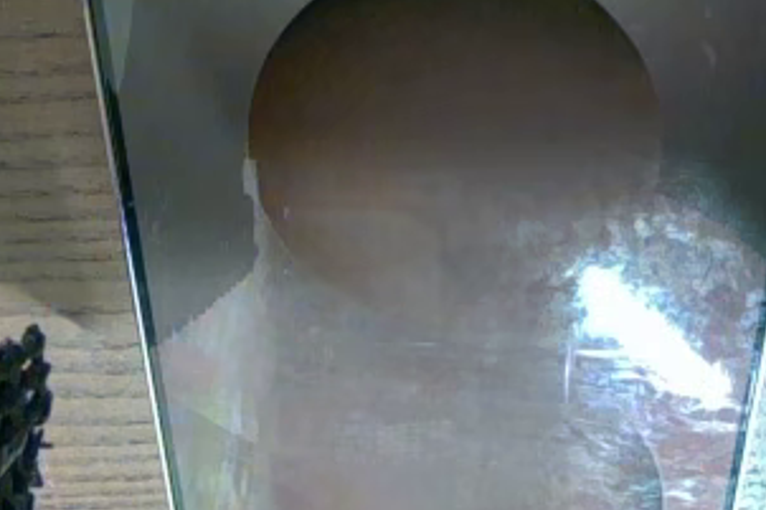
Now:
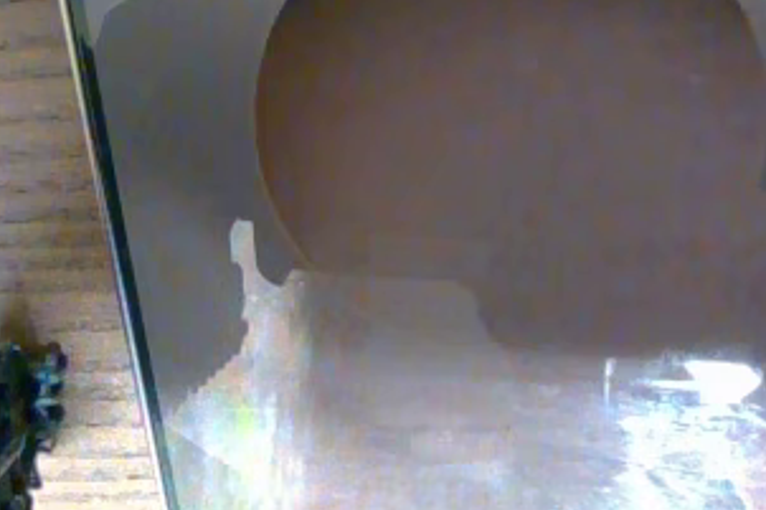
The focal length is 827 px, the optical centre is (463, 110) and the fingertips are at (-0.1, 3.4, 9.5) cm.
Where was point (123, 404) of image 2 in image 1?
[126, 378]
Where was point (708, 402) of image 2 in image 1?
[620, 367]
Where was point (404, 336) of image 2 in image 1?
[369, 311]
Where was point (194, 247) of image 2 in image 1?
[195, 239]
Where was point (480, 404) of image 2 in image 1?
[432, 370]
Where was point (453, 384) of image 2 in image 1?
[410, 353]
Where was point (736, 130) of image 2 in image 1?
[636, 149]
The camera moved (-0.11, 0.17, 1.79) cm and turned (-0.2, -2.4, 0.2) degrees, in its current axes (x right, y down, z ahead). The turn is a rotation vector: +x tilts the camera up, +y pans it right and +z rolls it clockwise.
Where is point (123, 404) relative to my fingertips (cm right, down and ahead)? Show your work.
In image 1: (126, 378)
Lens distortion: small
Without the rotation = (126, 378) rotated by (0.2, 2.4, -0.2) degrees = (167, 372)
Disparity in x = 167 − 123 = 44 px
Pixels from centre = 167 − 463 = -296 px
Depth = (focal length × move right − pixels from centre × move ahead) / disparity = (827 × (-0.11) − (-296) × 1.79) / 44 = (-90.97 − (-529.84)) / 44 = 438.87 / 44 = 10.0 cm
Right of the camera = (x − centre x) × depth / focal length = (123 − 463) × 10.0 / 827 = -4.1 cm
Down from the camera = (y − centre y) × depth / focal length = (404 − 110) × 10.0 / 827 = 3.6 cm
Offset = (right, down, depth) − fingertips = (-4.1, 3.6, 10.0) − (-0.1, 3.4, 9.5) = (-4.0, 0.2, 0.5) cm
If I closed now, would that point be between the fingertips? maybe
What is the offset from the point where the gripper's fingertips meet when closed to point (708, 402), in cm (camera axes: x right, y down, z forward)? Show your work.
In image 1: (620, 367)
Lens distortion: small
Without the rotation = (620, 367) rotated by (0.2, 2.4, -0.2) degrees = (657, 365)
Disparity in x = 657 − 708 = -51 px
Pixels from centre = 657 − 463 = 194 px
Depth = (focal length × move right − pixels from centre × move ahead) / disparity = (827 × (-0.11) − 194 × 1.79) / (-51) = (-90.97 − 347.26) / (-51) = -438.23 / (-51) = 8.6 cm
Right of the camera = (x − centre x) × depth / focal length = (708 − 463) × 8.6 / 827 = 2.5 cm
Down from the camera = (y − centre y) × depth / focal length = (402 − 110) × 8.6 / 827 = 3.0 cm
Offset = (right, down, depth) − fingertips = (2.5, 3.0, 8.6) − (-0.1, 3.4, 9.5) = (2.6, -0.4, -0.9) cm
If I closed now, would that point be between the fingertips? maybe
